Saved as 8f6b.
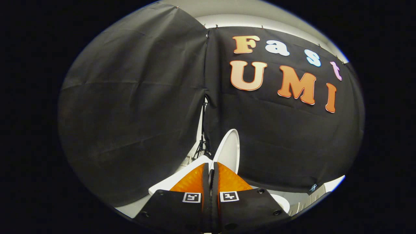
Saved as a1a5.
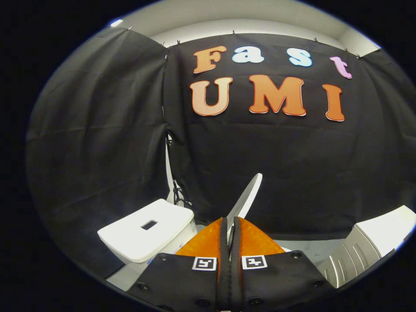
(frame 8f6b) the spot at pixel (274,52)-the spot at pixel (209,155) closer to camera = spot at pixel (274,52)
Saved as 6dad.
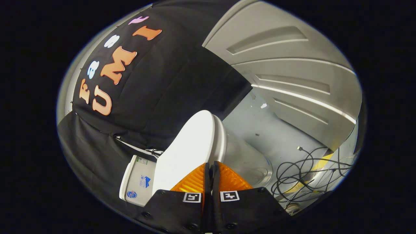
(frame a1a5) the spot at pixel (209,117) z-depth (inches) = 41.8
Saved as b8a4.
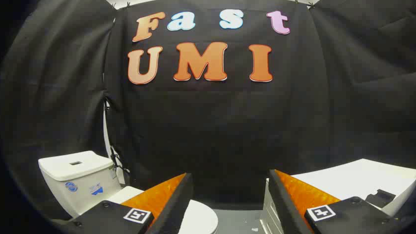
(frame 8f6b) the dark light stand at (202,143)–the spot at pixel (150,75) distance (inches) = 41.7
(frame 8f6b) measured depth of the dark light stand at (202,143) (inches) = 52.1
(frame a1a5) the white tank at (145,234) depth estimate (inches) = 13.4
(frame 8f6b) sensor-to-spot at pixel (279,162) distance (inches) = 34.0
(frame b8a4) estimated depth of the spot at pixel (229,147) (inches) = 45.2
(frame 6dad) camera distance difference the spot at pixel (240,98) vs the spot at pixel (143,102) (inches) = 9.0
